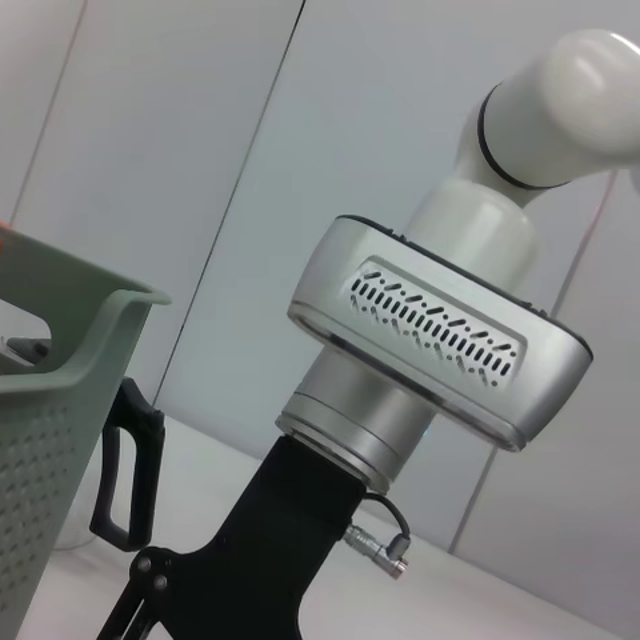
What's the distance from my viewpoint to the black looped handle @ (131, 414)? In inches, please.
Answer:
20.2 inches
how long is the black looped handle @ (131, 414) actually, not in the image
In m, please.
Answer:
0.102 meters
